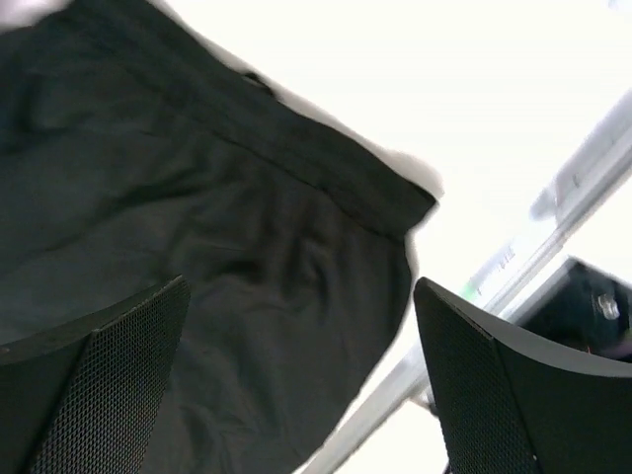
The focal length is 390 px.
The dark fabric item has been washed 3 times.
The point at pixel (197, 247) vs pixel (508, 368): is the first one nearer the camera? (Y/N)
N
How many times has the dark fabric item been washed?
The dark fabric item has been washed 3 times.
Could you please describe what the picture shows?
The picture shows a dark, wrinkled piece of fabric spread on a white surface near a pale, shiny edge, with two dark, textured gripper fingers in the lower foreground.
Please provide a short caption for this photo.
A dark piece of fabric lies on a white surface, viewed between two dark gripper fingers.
